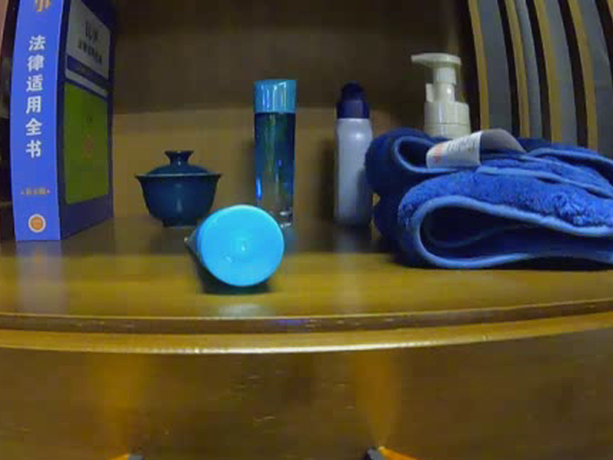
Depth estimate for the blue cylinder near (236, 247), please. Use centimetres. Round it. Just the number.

18

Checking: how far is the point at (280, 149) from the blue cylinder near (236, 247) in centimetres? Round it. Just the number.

24

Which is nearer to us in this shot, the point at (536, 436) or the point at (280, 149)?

point at (536, 436)

